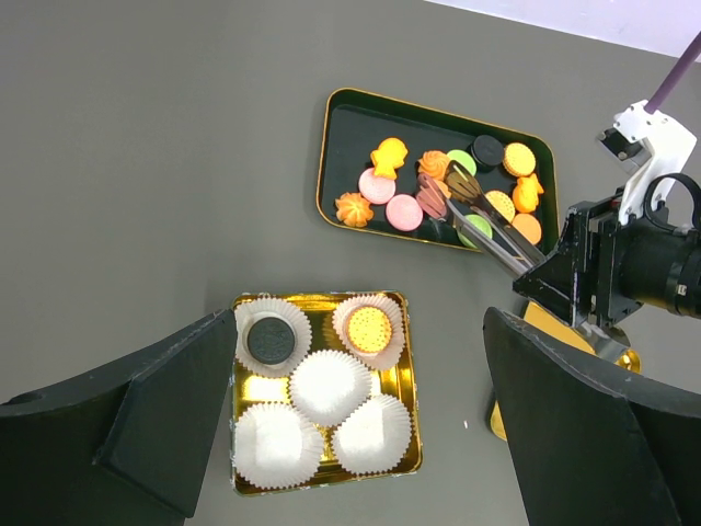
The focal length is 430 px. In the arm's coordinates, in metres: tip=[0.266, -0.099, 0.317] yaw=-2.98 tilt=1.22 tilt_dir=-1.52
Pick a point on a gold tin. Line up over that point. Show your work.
Gold tin: at (260, 389)
Where the gripper would land: (276, 377)
Offset right in the picture ≈ -0.014 m
Offset up in the picture ≈ -0.011 m
Picture right, in the arm's axes = (cos(yaw), sin(yaw)) = (cos(-2.98), sin(-2.98)) = (-0.987, -0.161)
Picture up, in the arm's axes = (-sin(yaw), cos(yaw)) = (0.161, -0.987)
Move = offset right × picture right + offset up × picture up = -0.014 × (-0.987, -0.161) + (-0.011) × (0.161, -0.987) = (0.012, 0.013) m
Goal = tip + move = (0.266, -0.099) + (0.012, 0.013) = (0.278, -0.086) m
Length of the move = √(0.012² + 0.013²) = 0.018 m
Lined up already (within 0.02 m)? 0.018 < 0.02, so yes
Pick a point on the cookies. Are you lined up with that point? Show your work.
Cookies: at (438, 181)
Where the gripper would land: (276, 377)
Offset right in the picture ≈ 0.178 m
Offset up in the picture ≈ 0.234 m
Picture right, in the arm's axes = (cos(yaw), sin(yaw)) = (cos(-2.98), sin(-2.98)) = (-0.987, -0.161)
Picture up, in the arm's axes = (-sin(yaw), cos(yaw)) = (0.161, -0.987)
Move = offset right × picture right + offset up × picture up = 0.178 × (-0.987, -0.161) + 0.234 × (0.161, -0.987) = (-0.138, -0.260) m
Goal = tip + move = (0.266, -0.099) + (-0.138, -0.260) = (0.128, -0.359) m
Length of the move = √((-0.138)² + (-0.260)²) = 0.294 m
Lined up (within 0.02 m)? 0.294 ≥ 0.02, so no
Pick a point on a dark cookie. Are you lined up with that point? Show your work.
Dark cookie: at (271, 341)
Where the gripper would land: (276, 377)
Offset right in the picture ≈ -0.008 m
Offset up in the picture ≈ 0.034 m
Picture right, in the arm's axes = (cos(yaw), sin(yaw)) = (cos(-2.98), sin(-2.98)) = (-0.987, -0.161)
Picture up, in the arm's axes = (-sin(yaw), cos(yaw)) = (0.161, -0.987)
Move = offset right × picture right + offset up × picture up = -0.008 × (-0.987, -0.161) + 0.034 × (0.161, -0.987) = (0.013, -0.032) m
Goal = tip + move = (0.266, -0.099) + (0.013, -0.032) = (0.279, -0.131) m
Length of the move = √(0.013² + (-0.032)²) = 0.035 m
Lined up (within 0.02 m)? 0.035 ≥ 0.02, so no
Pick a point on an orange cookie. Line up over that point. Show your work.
Orange cookie: at (369, 327)
Where the gripper would land: (276, 377)
Offset right in the picture ≈ 0.092 m
Offset up in the picture ≈ 0.053 m
Picture right, in the arm's axes = (cos(yaw), sin(yaw)) = (cos(-2.98), sin(-2.98)) = (-0.987, -0.161)
Picture up, in the arm's axes = (-sin(yaw), cos(yaw)) = (0.161, -0.987)
Move = offset right × picture right + offset up × picture up = 0.092 × (-0.987, -0.161) + 0.053 × (0.161, -0.987) = (-0.082, -0.067) m
Goal = tip + move = (0.266, -0.099) + (-0.082, -0.067) = (0.184, -0.166) m
Length of the move = √((-0.082)² + (-0.067)²) = 0.106 m
Lined up already (within 0.02 m)? 0.106 ≥ 0.02, so no
